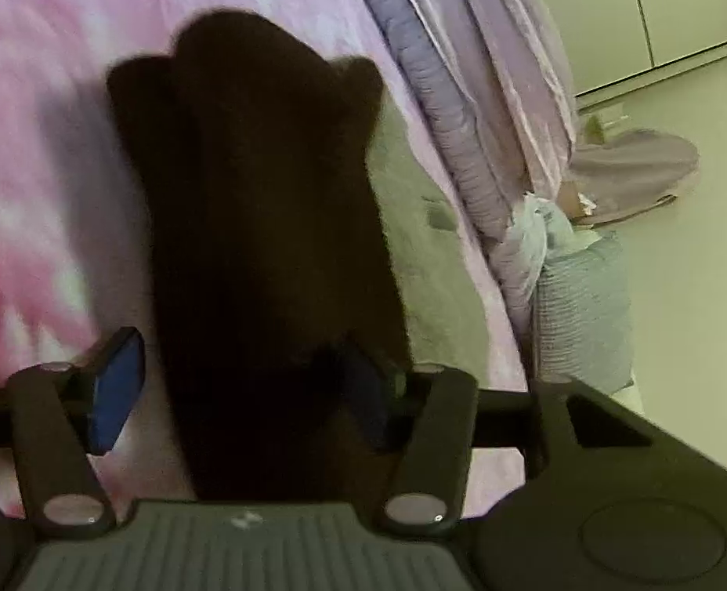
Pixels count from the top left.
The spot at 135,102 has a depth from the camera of 0.165 m.
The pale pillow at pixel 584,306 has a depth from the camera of 1.176 m.
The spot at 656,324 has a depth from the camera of 1.587 m.
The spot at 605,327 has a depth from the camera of 1.224 m.
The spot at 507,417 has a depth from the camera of 0.098 m.
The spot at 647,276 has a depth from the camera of 1.682 m.
